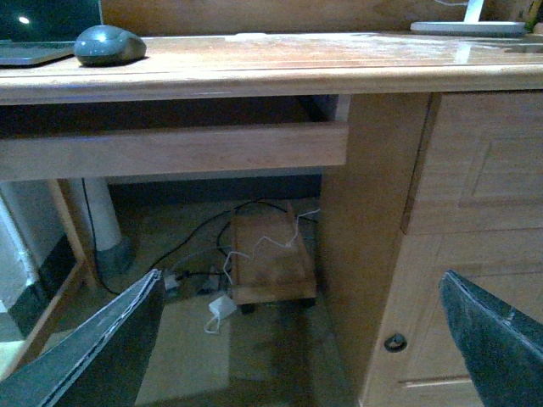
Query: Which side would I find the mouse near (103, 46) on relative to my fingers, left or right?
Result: Left.
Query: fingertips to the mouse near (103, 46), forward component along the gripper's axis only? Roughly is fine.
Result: 33 centimeters.
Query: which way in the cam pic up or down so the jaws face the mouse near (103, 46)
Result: Up.
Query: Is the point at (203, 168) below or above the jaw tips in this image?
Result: Above.
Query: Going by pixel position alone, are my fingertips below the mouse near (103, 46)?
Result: Yes.
